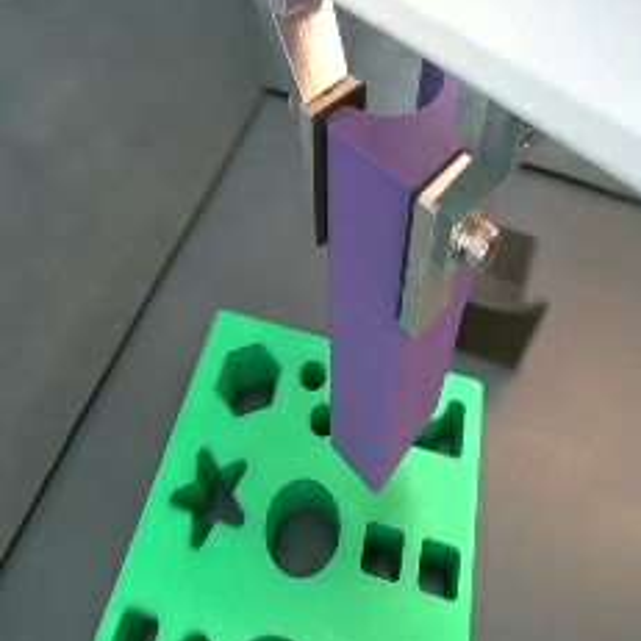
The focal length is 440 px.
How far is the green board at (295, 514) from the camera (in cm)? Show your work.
Actual size ≈ 23.1 cm
Edges: (144, 507), (471, 524)
Apparent size = √((471 - 144)² + (524 - 507)²) = 327 px
Distance from the camera = focal length · actual size / apparent size = 440 · 23.1 / 327 = 31.1 cm
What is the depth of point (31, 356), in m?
0.344
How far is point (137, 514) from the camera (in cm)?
35.2
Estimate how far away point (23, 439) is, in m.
0.341
